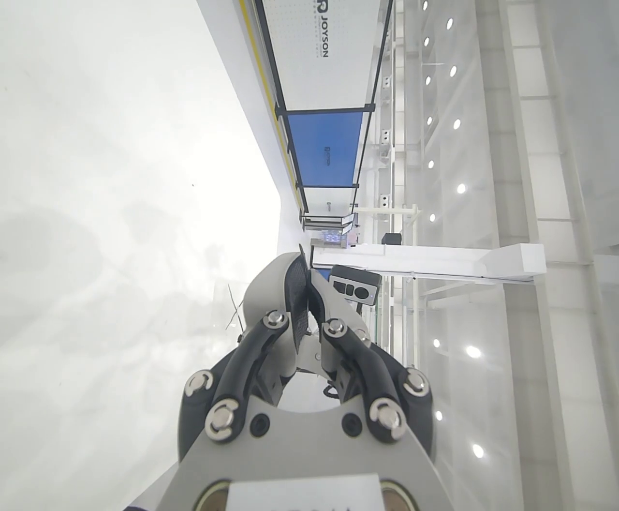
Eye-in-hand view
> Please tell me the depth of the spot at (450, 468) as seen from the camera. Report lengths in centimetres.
302.7
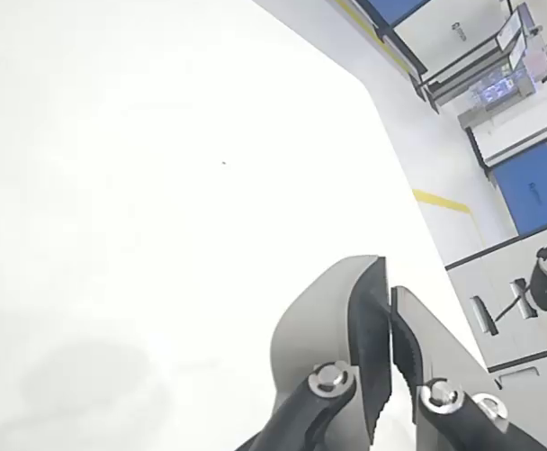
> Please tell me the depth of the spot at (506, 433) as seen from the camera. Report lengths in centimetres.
6.6
